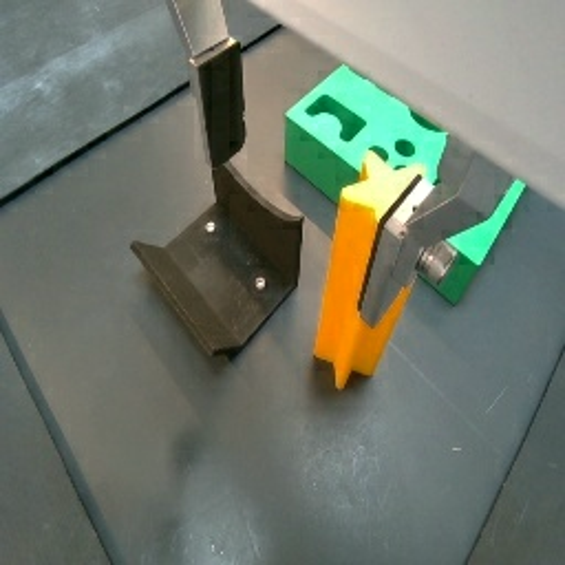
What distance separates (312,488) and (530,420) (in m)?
0.191

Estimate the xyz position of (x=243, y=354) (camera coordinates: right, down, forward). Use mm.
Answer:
(-29, 49, 312)

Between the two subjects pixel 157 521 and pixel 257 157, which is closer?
pixel 157 521

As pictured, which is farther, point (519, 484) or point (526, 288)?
point (526, 288)

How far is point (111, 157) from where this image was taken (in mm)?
424

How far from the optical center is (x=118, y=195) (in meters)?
0.396

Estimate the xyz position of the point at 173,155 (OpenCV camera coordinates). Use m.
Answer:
(-0.128, -0.118, 0.427)

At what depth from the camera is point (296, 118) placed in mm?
381

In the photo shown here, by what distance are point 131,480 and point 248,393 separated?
10.3 cm

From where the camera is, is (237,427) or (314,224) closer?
(237,427)

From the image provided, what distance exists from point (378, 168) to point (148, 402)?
229 millimetres

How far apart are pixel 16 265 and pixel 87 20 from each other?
0.245 metres

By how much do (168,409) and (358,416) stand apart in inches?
6.28

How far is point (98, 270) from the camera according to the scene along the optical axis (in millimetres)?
350

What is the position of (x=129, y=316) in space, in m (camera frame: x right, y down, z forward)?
(-0.140, 0.025, 0.328)

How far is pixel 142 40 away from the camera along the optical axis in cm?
45.4

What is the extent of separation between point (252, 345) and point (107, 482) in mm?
141

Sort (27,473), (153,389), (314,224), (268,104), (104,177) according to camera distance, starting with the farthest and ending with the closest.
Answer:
(268,104)
(104,177)
(314,224)
(153,389)
(27,473)

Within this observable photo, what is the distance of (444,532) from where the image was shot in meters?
0.251

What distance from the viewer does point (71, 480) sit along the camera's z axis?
0.863ft

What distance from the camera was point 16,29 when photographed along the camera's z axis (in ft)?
1.282

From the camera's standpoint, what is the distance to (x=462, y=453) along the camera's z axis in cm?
27.5

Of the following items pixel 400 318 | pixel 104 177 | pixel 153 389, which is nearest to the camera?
pixel 153 389
